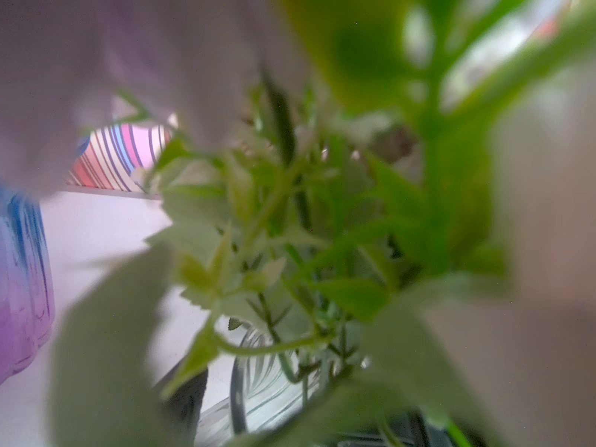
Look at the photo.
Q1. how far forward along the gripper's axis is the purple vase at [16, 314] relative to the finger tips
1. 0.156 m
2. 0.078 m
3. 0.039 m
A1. 2

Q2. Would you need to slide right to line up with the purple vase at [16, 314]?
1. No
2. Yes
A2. 1

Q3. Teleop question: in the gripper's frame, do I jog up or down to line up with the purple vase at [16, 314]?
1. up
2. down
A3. 2

